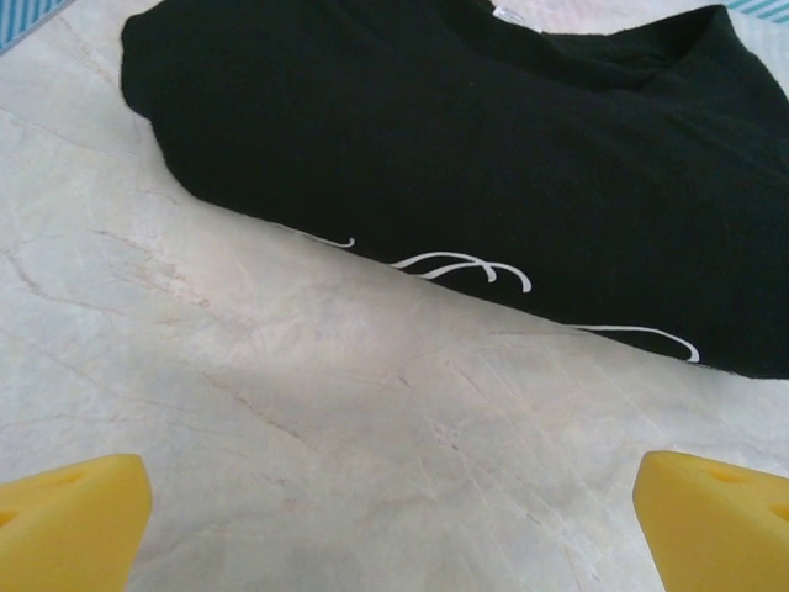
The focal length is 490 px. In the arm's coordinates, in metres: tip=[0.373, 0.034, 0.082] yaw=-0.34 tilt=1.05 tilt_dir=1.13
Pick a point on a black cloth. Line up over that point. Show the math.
Black cloth: pixel (587, 181)
Where the gripper would land: (356, 529)
Gap right in the picture ≈ 0.069 m
Gap up in the picture ≈ 0.100 m
Picture right, in the arm's axes = (cos(yaw), sin(yaw)) = (cos(-0.34), sin(-0.34)) = (0.943, -0.333)
Picture up, in the arm's axes = (-sin(yaw), cos(yaw)) = (0.333, 0.943)
Move = gap right × picture right + gap up × picture up = 0.069 × (0.943, -0.333) + 0.100 × (0.333, 0.943) = (0.098, 0.071) m
Goal = tip + move = (0.373, 0.034) + (0.098, 0.071) = (0.471, 0.105) m
Length of the move = √(0.098² + 0.071²) = 0.121 m
Lined up before the move (within 0.02 m)? 0.121 ≥ 0.02, so no
